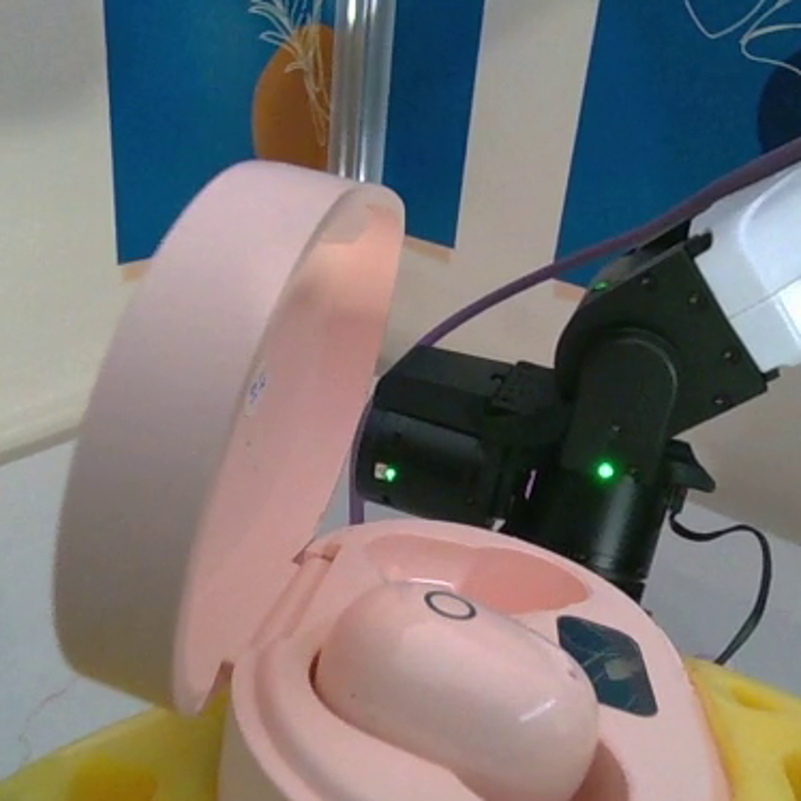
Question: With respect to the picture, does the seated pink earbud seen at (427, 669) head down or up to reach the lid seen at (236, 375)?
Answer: up

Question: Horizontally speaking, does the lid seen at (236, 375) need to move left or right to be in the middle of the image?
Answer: right

